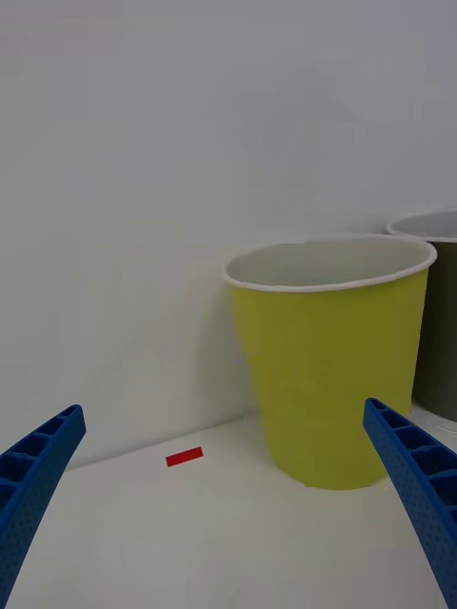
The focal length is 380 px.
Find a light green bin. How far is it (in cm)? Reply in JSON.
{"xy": [328, 382], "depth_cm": 33.1}
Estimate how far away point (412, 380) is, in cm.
37.6
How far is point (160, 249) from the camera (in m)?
0.43
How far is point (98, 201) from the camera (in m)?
0.40
